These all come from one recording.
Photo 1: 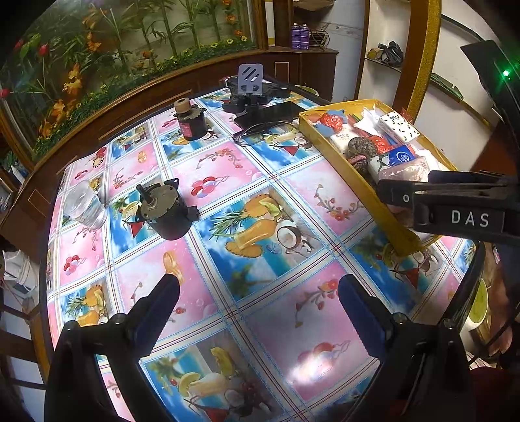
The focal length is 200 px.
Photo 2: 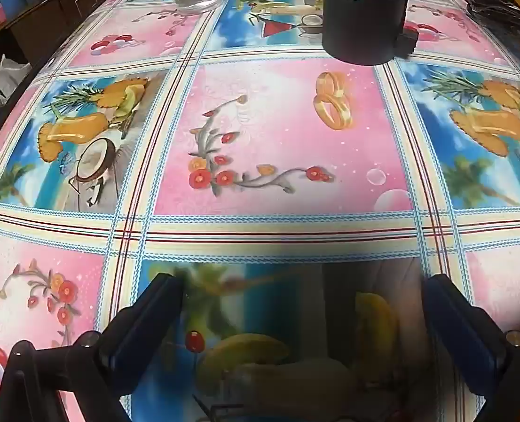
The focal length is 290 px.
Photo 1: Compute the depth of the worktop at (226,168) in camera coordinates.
13.1 in
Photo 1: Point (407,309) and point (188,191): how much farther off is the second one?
5.1 in
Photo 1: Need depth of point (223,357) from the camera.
7.1 in
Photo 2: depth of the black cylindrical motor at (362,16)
5.6 in
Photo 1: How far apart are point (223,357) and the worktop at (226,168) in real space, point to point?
11.2 in
